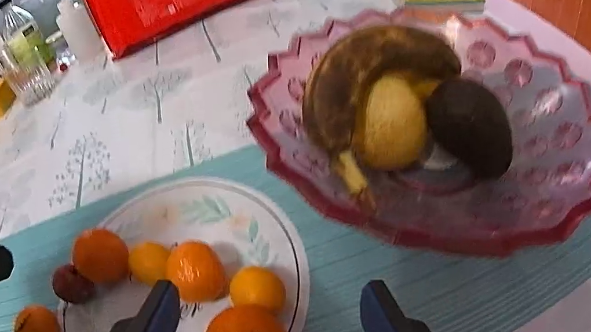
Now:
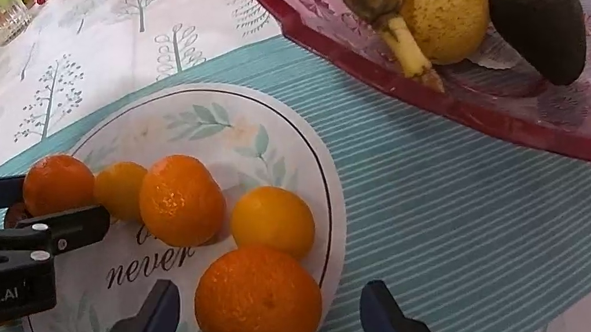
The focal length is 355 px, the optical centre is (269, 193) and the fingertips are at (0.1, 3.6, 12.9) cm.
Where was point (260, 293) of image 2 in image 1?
[246, 331]
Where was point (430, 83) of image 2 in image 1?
[365, 199]
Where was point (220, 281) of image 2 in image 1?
[220, 324]
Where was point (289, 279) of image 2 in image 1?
[266, 325]
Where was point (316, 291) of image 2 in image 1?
out of view
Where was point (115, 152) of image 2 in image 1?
[141, 229]
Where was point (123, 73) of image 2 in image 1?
[144, 160]
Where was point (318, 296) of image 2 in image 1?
out of view
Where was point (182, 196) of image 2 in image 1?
[197, 269]
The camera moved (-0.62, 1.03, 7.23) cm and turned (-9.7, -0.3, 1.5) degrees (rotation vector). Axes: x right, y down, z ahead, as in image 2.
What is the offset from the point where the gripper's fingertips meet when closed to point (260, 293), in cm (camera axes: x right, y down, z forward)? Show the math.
Same point in image 1: (246, 331)
Lens distortion: too large to triangulate
Depth by eye ≈ 10.9 cm
Right of the camera = (x - centre x) · depth / focal length = (260 - 269) · 10.9 / 355 = -0.3 cm
Down from the camera = (y - centre y) · depth / focal length = (293 - 193) · 10.9 / 355 = 3.1 cm
Offset = (right, down, depth) - fingertips = (-0.3, 3.1, 10.9) - (0.1, 3.6, 12.9) = (-0.4, -0.5, -2.0) cm
Would the fingertips close on that exact spot? yes
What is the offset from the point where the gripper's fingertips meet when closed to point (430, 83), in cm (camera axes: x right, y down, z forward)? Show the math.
Same point in image 1: (365, 199)
Lens distortion: too large to triangulate
Depth by eye ≈ 11.9 cm
Right of the camera ≈ 6.0 cm
Down from the camera ≈ -4.1 cm
Offset = (right, down, depth) - fingertips = (6.0, -4.1, 11.9) - (0.1, 3.6, 12.9) = (5.9, -7.7, -1.0) cm
Would the fingertips close on that exact spot? no
